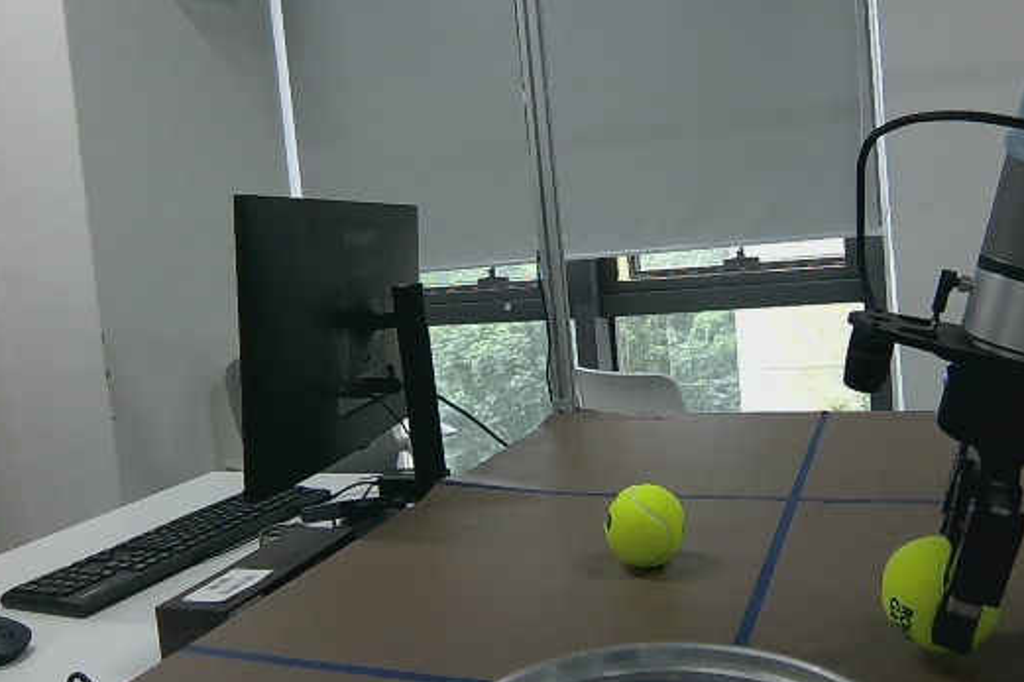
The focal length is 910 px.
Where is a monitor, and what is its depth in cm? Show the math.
Position in the image: (329, 295)
Edges: (335, 202), (343, 457)
Size in the image = √((343 − 335)² + (457 − 202)²) = 255 px
Physical size ≈ 31.1 cm
Distance = focal length × physical size / size in the image = 910 × 31.1 / 255 = 111.0 cm
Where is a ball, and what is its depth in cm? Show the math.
Position in the image: (643, 523)
Edges: (644, 484), (644, 567)
Size in the image = 567 − 484 = 83 px
Physical size ≈ 6.6 cm
Distance = focal length × physical size / size in the image = 910 × 6.6 / 83 = 72.4 cm
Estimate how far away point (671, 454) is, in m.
1.099
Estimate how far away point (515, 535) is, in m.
0.861
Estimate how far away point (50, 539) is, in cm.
132.4
